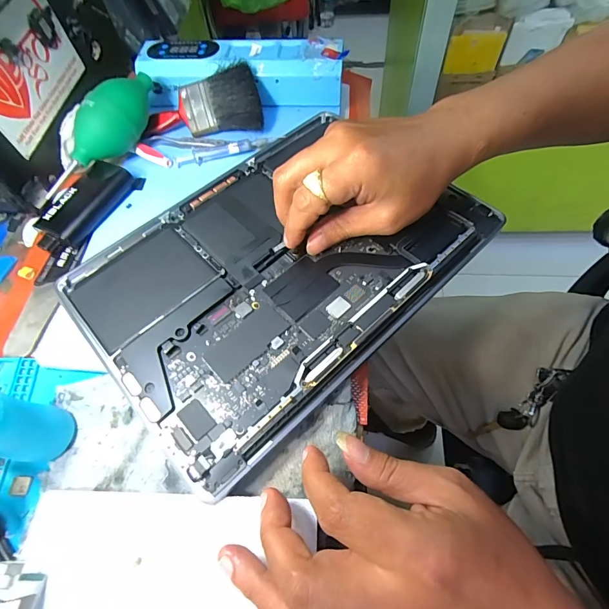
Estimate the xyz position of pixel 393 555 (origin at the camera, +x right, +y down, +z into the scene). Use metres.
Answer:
(0.038, 0.108, 0.161)

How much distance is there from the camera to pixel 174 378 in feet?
0.809

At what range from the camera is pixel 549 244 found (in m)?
1.245

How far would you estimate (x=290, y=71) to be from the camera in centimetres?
37.2

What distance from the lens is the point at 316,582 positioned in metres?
0.159

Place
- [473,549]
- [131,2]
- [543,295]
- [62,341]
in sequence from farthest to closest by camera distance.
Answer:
[131,2] > [543,295] > [62,341] > [473,549]

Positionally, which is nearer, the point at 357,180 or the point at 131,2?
the point at 357,180

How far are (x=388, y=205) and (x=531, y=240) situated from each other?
4.053ft

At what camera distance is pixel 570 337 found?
0.443 meters

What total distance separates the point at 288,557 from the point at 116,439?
0.144 m

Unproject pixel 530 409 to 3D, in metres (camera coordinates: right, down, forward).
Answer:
(0.264, 0.122, 0.437)

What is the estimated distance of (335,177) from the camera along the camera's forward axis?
9.16 inches

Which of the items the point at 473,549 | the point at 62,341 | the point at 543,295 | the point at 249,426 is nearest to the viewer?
the point at 473,549

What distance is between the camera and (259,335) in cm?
26.0

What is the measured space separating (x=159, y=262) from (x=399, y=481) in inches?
8.98

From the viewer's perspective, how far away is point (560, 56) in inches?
10.81

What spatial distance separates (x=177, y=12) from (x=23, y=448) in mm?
702

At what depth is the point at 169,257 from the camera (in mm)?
295

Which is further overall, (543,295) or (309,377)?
(543,295)

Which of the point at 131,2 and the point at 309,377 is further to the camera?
the point at 131,2

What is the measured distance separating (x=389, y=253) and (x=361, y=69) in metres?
1.922

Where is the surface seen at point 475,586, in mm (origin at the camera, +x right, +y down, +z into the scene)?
(73, 121, 161)

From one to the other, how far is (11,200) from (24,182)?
1.9 centimetres
